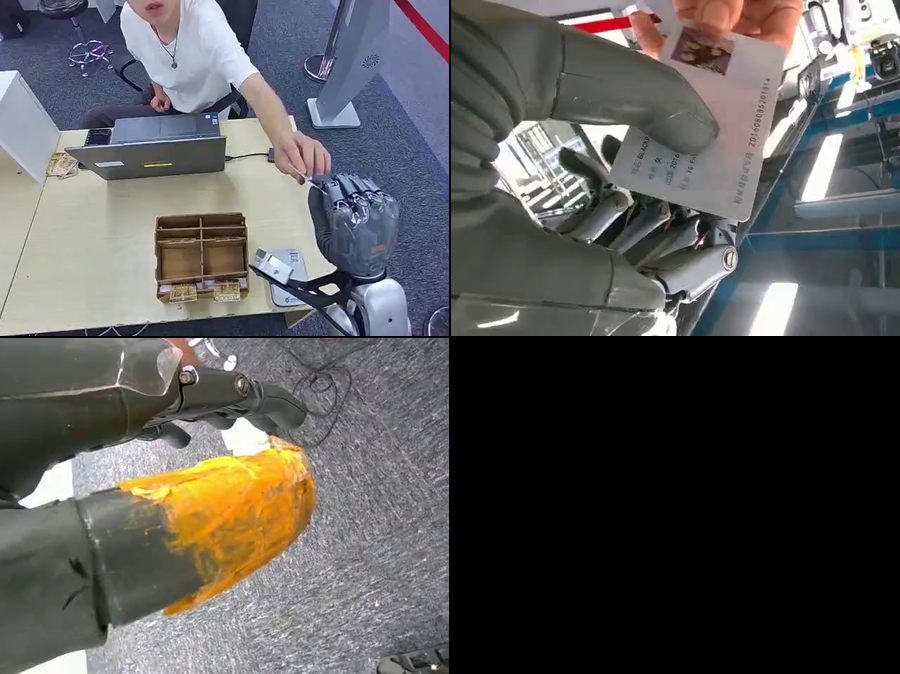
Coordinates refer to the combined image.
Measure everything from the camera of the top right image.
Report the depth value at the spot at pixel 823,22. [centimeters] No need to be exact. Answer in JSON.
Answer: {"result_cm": 180}
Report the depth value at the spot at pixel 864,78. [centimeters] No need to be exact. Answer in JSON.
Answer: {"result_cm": 164}
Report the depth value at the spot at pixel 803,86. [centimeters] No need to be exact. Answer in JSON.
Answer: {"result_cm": 376}
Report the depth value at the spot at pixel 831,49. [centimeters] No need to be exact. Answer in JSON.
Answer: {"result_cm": 178}
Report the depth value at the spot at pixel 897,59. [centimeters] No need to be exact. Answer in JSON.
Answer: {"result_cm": 151}
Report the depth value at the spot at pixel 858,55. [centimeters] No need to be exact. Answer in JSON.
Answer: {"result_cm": 160}
